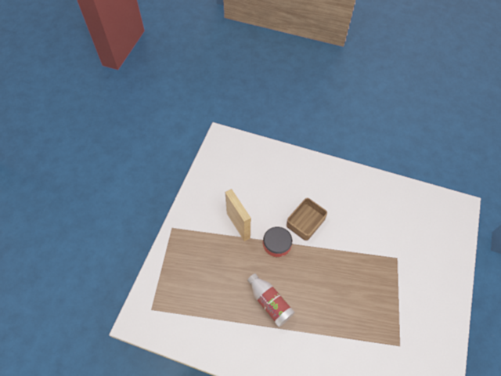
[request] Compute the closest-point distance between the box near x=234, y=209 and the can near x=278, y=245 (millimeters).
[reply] 37
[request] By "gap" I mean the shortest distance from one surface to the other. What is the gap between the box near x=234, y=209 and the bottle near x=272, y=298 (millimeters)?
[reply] 112
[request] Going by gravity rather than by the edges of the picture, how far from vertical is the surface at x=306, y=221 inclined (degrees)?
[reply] 90
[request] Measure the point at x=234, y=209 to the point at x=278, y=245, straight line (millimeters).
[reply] 166
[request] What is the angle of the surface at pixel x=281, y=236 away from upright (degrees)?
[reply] 90
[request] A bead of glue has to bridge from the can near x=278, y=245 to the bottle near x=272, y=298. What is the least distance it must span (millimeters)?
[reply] 76
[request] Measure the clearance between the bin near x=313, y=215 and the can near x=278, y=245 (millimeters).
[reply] 17
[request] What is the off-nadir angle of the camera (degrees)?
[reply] 30
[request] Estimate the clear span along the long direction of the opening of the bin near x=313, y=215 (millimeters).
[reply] 97
